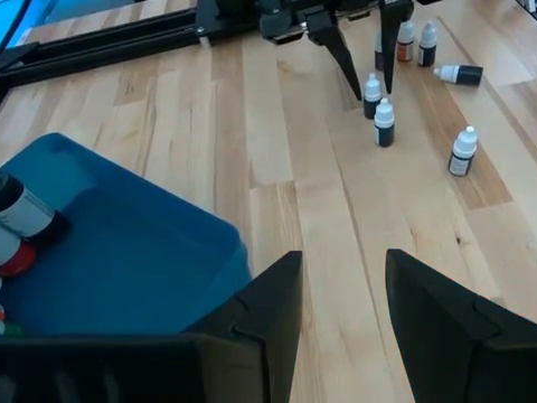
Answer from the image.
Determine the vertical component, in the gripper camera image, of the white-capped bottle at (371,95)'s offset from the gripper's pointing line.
Up: 3.5 cm.

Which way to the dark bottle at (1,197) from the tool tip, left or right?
Left.

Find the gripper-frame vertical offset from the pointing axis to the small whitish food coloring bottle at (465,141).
Up: 0.4 cm.

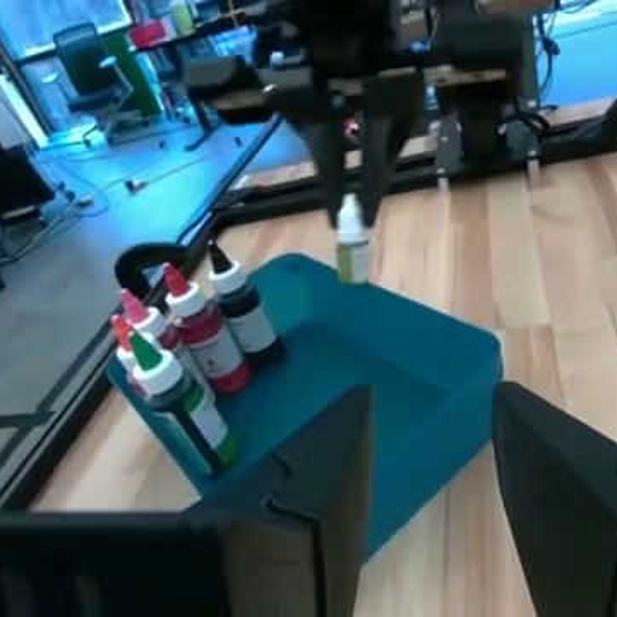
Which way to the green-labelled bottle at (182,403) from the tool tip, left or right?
Left.

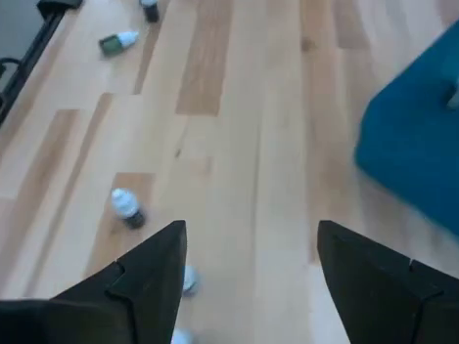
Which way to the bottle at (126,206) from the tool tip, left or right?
Left.

